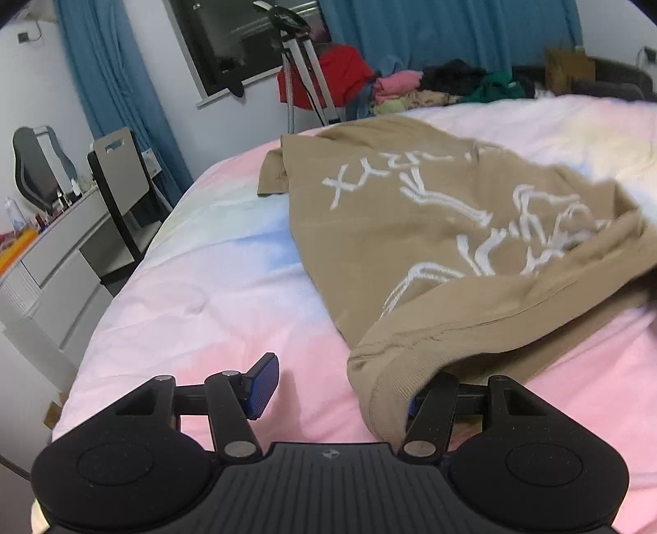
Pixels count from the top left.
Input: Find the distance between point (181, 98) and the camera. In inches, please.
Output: Approx. 53.7 inches
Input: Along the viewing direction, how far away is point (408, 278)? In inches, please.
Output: Approx. 7.3 inches
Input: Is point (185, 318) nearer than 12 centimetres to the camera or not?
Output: No
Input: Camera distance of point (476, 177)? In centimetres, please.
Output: Approx. 23.0 centimetres
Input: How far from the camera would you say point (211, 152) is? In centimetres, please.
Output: Approx. 158.8 centimetres
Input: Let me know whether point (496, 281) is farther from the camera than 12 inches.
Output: No
